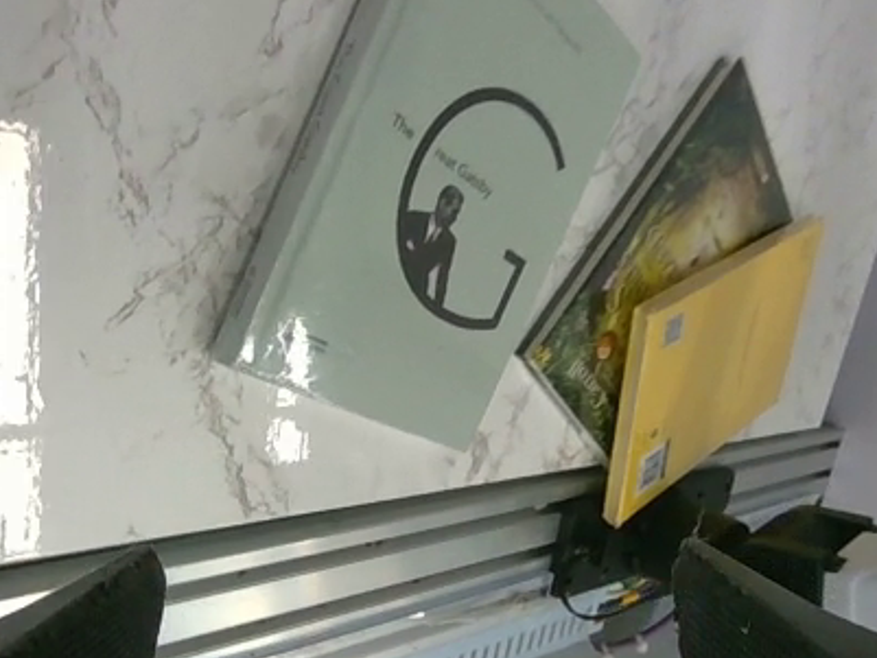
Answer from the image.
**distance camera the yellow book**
roughly 52.5 centimeters

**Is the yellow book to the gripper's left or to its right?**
right

